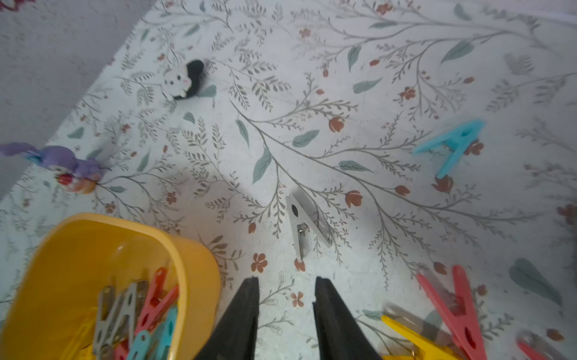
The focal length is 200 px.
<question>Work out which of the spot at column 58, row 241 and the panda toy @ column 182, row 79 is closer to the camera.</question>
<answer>That's the spot at column 58, row 241.</answer>
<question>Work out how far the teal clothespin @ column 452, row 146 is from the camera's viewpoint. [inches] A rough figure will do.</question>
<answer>About 7 inches from the camera.</answer>
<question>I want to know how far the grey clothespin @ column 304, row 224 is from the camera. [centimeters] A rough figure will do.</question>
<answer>Close to 19 centimeters.</answer>
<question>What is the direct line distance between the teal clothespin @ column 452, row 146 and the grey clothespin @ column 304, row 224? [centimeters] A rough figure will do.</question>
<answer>It comes to 14 centimeters.</answer>
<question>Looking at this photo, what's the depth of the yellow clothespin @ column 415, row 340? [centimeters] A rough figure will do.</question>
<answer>That's 14 centimeters.</answer>
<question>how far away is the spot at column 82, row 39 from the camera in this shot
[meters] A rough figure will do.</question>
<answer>I'd say 0.36 meters.</answer>
